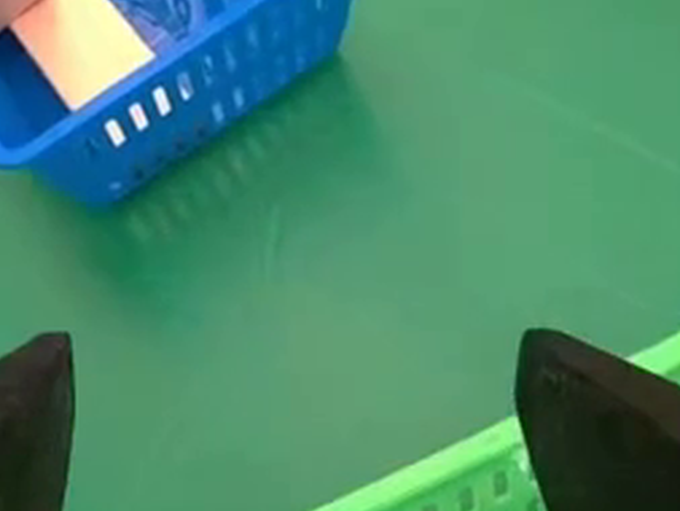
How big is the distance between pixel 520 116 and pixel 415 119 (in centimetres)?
2.8

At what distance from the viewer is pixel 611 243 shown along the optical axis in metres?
0.226

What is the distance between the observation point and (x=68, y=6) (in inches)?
9.78

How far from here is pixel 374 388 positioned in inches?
8.47

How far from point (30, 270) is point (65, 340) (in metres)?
0.145

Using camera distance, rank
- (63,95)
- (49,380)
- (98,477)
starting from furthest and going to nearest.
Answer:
(63,95), (98,477), (49,380)

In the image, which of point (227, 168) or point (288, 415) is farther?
point (227, 168)

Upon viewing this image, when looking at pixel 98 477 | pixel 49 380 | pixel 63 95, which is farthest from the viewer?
pixel 63 95

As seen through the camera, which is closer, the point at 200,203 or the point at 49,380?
the point at 49,380

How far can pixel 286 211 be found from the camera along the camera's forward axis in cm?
23.6

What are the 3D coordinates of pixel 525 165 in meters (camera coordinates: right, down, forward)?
(0.047, -0.024, 0.237)

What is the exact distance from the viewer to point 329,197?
23.7 cm

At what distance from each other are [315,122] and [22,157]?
9.2cm

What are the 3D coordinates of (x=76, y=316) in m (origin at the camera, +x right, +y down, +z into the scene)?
(-0.071, 0.016, 0.228)

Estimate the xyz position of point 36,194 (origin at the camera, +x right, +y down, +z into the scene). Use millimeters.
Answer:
(-89, -18, 244)

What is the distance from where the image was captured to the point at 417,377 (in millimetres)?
216

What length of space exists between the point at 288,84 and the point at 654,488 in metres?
0.188

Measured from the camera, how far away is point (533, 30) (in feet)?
0.831

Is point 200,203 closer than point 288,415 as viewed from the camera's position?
No

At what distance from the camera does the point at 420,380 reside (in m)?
0.215

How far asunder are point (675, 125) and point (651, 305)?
51 mm

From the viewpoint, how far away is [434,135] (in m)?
0.242

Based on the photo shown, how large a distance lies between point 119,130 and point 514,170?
103mm
